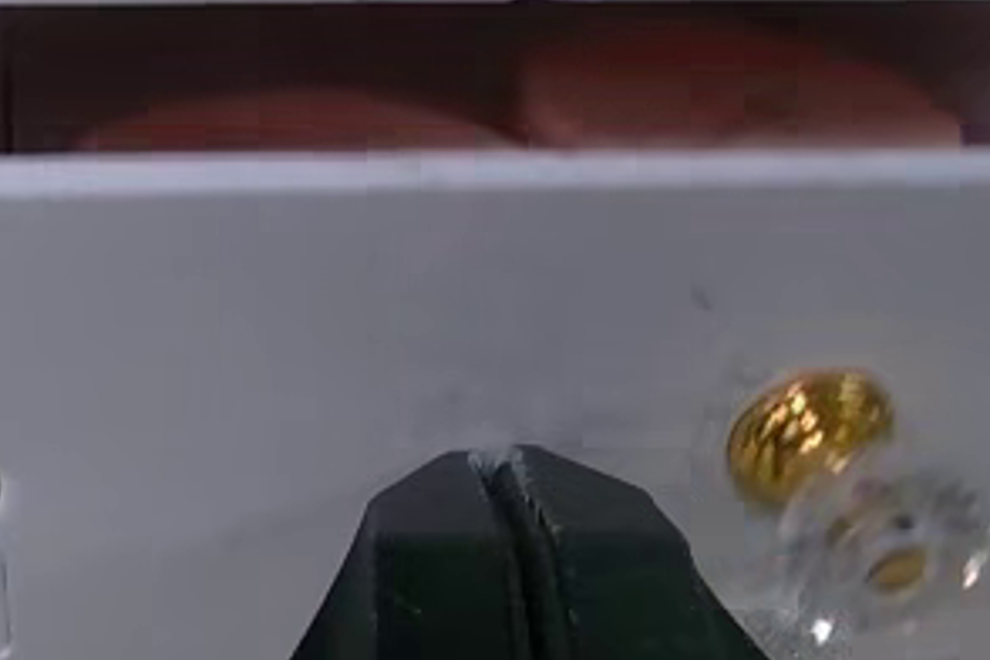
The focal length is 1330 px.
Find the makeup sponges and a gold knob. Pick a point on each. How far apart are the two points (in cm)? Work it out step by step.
Makeup sponges: at (735, 92), depth ≈ 15.9 cm
Gold knob: at (803, 439), depth ≈ 10.9 cm
Difference in the image plane ≈ 4.1 cm
Depth difference = 15.9 − 10.9 = 5.0 cm
Total distance = √(difference in the image plane² + depth difference²) = √(4.1² + 5.0²) = 6.5 cm
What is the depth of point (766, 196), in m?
0.096
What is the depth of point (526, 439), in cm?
10.2
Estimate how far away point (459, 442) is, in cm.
10.1
